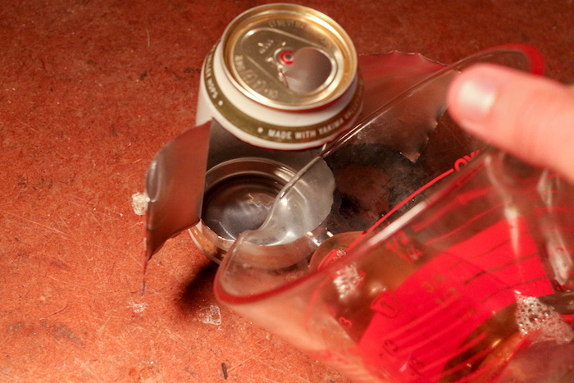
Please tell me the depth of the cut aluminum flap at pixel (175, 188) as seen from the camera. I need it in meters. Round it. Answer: 0.26 m
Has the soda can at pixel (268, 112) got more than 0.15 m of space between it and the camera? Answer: Yes
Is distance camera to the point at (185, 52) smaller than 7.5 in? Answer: No
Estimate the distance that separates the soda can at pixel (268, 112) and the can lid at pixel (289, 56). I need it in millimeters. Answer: 27 mm
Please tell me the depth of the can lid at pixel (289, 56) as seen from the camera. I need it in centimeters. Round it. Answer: 27 cm
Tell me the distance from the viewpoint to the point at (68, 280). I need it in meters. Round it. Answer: 0.30 m
